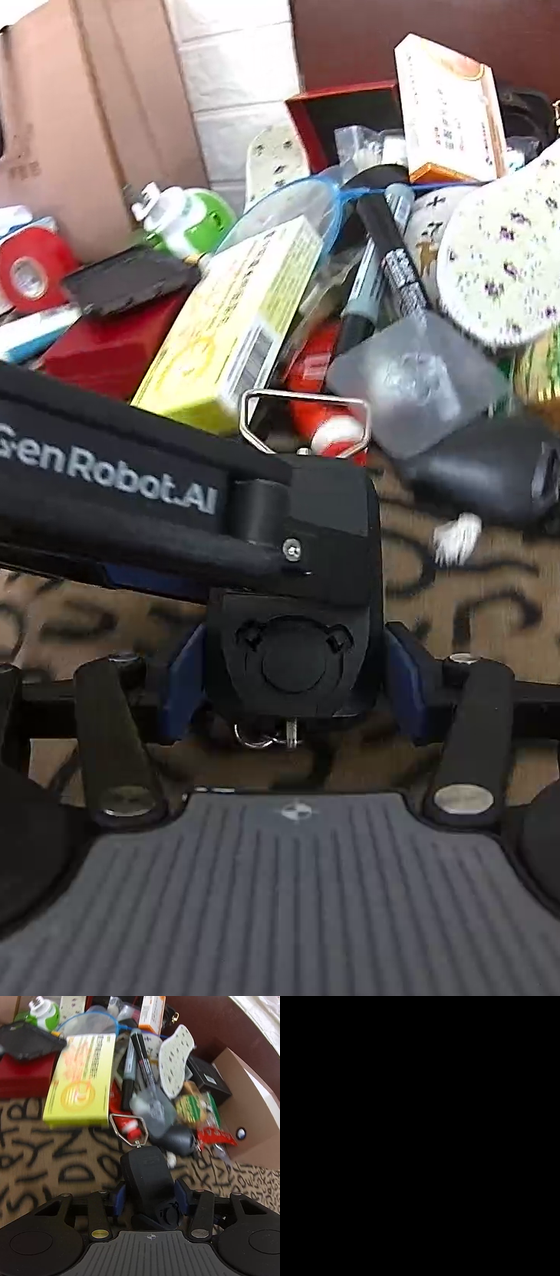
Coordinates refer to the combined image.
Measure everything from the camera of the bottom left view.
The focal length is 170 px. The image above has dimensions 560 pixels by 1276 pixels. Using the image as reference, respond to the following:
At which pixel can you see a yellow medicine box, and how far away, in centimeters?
(82, 1080), 16.2 centimeters

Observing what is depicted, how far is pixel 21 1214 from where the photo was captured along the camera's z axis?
10.2 centimetres

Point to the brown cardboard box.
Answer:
(263,1116)

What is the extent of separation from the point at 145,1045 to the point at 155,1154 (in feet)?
0.576

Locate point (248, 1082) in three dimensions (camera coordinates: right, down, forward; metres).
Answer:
(0.219, -0.113, 0.282)

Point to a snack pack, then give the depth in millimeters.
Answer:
(194,1108), 232 millimeters

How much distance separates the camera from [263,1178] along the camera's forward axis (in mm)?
336

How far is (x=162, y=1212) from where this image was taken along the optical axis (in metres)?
0.127

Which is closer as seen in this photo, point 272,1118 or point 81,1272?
point 81,1272

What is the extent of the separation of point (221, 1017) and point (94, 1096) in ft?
1.308

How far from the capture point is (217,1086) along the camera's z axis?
0.955 feet

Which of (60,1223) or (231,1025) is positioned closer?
(60,1223)

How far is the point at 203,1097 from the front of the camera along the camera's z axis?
24.0 cm

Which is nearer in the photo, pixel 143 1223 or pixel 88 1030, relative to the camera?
pixel 143 1223

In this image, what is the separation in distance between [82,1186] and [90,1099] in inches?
3.26

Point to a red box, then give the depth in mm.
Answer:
(22,1078), 137 mm

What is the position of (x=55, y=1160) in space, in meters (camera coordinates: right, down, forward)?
(-0.080, 0.022, 0.145)

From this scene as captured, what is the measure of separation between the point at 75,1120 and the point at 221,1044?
440 millimetres

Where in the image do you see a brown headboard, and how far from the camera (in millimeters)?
[233,1023], 328 millimeters

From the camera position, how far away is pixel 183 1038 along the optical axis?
29.9cm

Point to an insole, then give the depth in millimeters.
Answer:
(175,1059), 265 millimeters

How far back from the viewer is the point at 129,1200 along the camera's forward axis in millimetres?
156

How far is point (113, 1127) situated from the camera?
195mm
